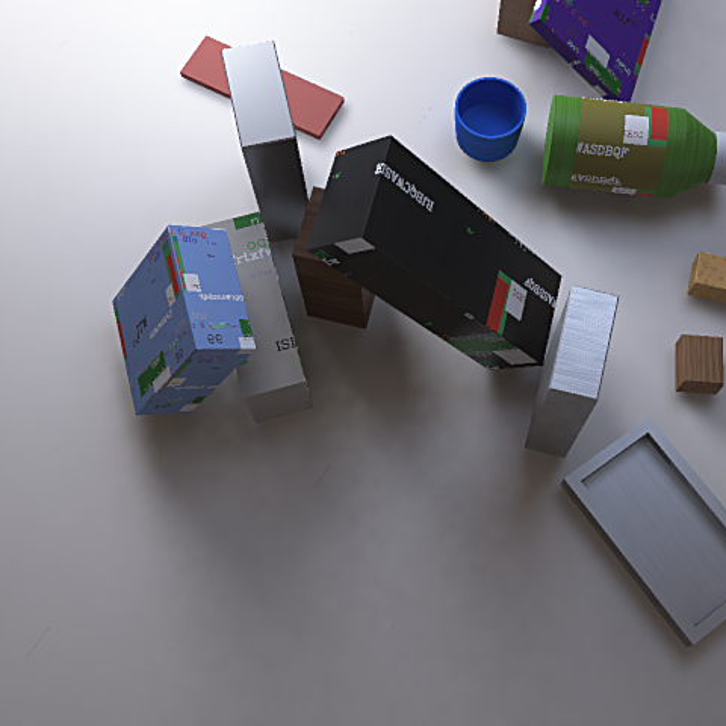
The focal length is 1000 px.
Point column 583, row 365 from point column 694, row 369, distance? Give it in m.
0.120

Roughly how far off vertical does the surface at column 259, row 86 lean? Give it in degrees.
90

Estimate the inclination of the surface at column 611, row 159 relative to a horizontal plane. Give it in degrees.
49

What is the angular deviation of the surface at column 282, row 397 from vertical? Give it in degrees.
0

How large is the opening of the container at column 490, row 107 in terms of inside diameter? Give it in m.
0.040

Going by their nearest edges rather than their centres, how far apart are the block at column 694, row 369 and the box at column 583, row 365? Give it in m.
0.052

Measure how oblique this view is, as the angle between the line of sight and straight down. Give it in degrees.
20

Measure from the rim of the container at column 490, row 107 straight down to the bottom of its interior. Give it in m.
0.023

